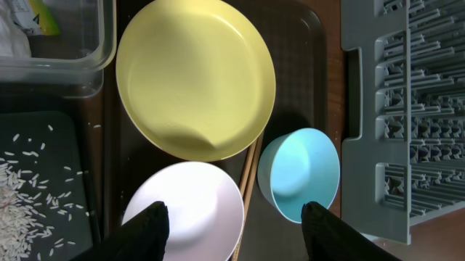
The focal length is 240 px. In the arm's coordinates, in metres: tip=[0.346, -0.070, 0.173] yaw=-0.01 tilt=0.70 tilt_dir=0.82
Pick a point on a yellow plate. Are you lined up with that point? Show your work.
Yellow plate: at (196, 71)
Where the gripper would land if it went straight down: (159, 173)
Offset right in the image: about 0.048 m
Offset up in the image: about 0.110 m
Image right, in the arm's axes = (cos(yaw), sin(yaw)) = (cos(-0.01), sin(-0.01)) = (1.000, -0.010)
Image up, in the arm's axes = (-sin(yaw), cos(yaw)) = (0.010, 1.000)
Move = offset right * image right + offset up * image up = 0.048 * (1.000, -0.010) + 0.110 * (0.010, 1.000) = (0.049, 0.110) m
Target = tip + move = (0.346, -0.070) + (0.049, 0.110) = (0.395, 0.040) m
Distance to move = sqrt(0.049^2 + 0.110^2) = 0.120 m
Lined up (within 0.02 m)? 0.120 >= 0.02, so no
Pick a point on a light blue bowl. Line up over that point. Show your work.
Light blue bowl: at (299, 167)
Where the gripper would land if it went straight down: (159, 173)
Offset right in the image: about 0.214 m
Offset up in the image: about -0.009 m, after correcting for the viewing angle (in raw pixels, the point is above the landing spot)
Image right, in the arm's axes = (cos(yaw), sin(yaw)) = (cos(-0.01), sin(-0.01)) = (1.000, -0.010)
Image up, in the arm's axes = (-sin(yaw), cos(yaw)) = (0.010, 1.000)
Move = offset right * image right + offset up * image up = 0.214 * (1.000, -0.010) + (-0.009) * (0.010, 1.000) = (0.214, -0.011) m
Target = tip + move = (0.346, -0.070) + (0.214, -0.011) = (0.560, -0.081) m
Distance to move = sqrt(0.214^2 + (-0.011)^2) = 0.214 m
Lined up to begin with (within 0.02 m)? 0.214 >= 0.02, so no
